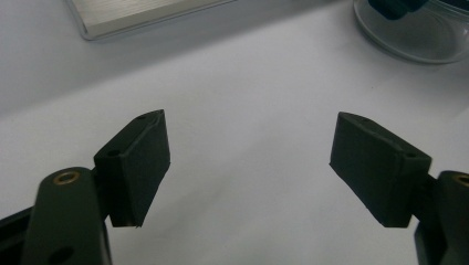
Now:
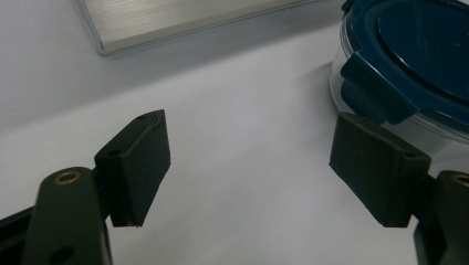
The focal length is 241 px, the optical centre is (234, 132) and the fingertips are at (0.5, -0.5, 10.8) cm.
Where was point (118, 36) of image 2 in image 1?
[103, 19]
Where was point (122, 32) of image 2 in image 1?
[107, 14]
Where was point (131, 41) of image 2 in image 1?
[117, 24]
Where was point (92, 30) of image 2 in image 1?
[73, 12]
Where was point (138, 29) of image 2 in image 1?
[125, 11]
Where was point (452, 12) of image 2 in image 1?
out of view
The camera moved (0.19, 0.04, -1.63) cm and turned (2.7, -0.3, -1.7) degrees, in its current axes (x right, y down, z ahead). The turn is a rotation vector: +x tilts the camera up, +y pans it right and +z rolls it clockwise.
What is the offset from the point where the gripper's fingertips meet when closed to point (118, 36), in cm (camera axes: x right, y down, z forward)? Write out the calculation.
In image 1: (103, 19)
Lens distortion: small
With the camera's turn undone = (103, 19) rotated by (-2.7, 0.3, 1.7) degrees = (110, 29)
Shift in x = 110 - 118 = -8 px, too small to triangulate
Depth ≈ 20.5 cm
Right of the camera = (x - centre x) · depth / focal length = (118 - 234) · 20.5 / 241 = -9.9 cm
Down from the camera = (y - centre y) · depth / focal length = (36 - 132) · 20.5 / 241 = -8.2 cm
From the fingertips = (right, down, depth) - fingertips = (-9.9, -8.2, 20.5) - (0.5, -0.5, 10.8) = (-10.4, -7.7, 9.7) cm
Would closing now pinch that exact spot? no
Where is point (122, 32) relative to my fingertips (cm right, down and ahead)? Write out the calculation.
In image 1: (107, 14)
Lens distortion: small
With the camera's turn undone = (107, 14) rotated by (-2.7, 0.3, 1.7) degrees = (115, 24)
Shift in y = 24 - 32 = -8 px, too small to triangulate
Depth ≈ 20.8 cm
Right of the camera ≈ -9.8 cm
Down from the camera ≈ -8.8 cm
From the fingertips = (right, down, depth) - fingertips = (-9.8, -8.8, 20.8) - (0.5, -0.5, 10.8) = (-10.3, -8.3, 10.0) cm
Would closing now pinch that exact spot? no
